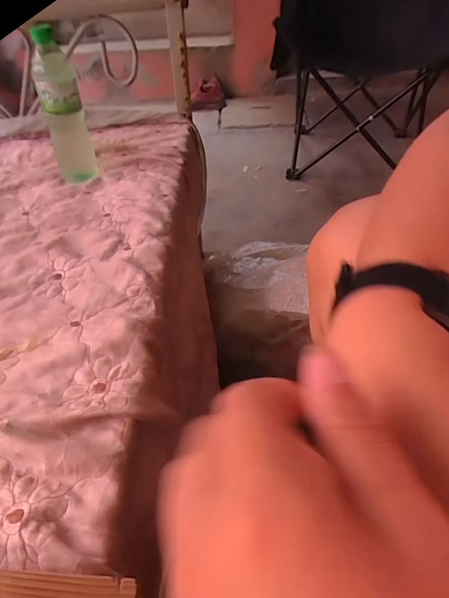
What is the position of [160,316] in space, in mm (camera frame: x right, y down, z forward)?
(-73, 21, 433)

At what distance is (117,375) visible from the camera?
36.6 centimetres

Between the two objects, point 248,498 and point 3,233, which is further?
point 3,233

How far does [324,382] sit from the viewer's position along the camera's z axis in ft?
0.41

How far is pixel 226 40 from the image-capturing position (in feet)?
5.43

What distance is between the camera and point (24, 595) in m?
0.21

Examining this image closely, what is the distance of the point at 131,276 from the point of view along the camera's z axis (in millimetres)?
458

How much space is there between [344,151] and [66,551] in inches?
50.00

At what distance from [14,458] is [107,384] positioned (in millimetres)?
95

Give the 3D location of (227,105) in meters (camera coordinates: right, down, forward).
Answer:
(0.011, -0.777, 1.592)

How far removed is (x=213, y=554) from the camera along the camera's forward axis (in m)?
0.09

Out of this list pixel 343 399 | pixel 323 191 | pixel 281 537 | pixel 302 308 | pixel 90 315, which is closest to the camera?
pixel 281 537

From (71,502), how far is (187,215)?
1.549 feet

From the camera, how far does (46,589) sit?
21.7 cm

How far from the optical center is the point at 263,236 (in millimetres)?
1149

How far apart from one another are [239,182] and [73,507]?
116.3 cm

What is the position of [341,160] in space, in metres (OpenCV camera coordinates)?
(0.372, -0.437, 1.255)

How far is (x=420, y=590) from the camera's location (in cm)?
8.1

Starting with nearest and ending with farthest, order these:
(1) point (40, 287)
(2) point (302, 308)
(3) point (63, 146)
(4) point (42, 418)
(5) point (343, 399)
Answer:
(5) point (343, 399)
(4) point (42, 418)
(1) point (40, 287)
(2) point (302, 308)
(3) point (63, 146)

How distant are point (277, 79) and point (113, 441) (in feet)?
5.24

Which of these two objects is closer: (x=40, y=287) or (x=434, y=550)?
(x=434, y=550)

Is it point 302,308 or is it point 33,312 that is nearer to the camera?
point 33,312

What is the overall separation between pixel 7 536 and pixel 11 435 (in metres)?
0.07
